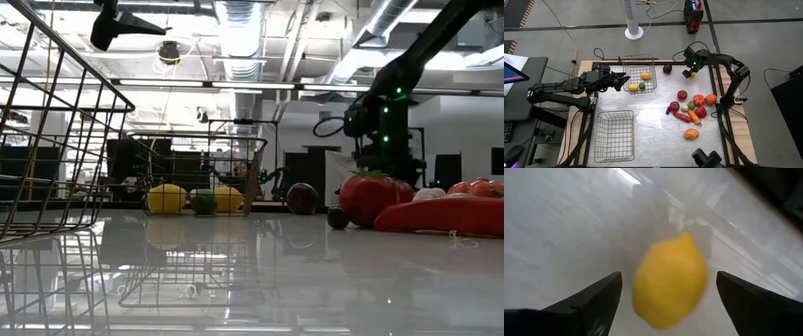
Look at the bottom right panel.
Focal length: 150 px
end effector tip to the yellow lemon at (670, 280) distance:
0.003 meters
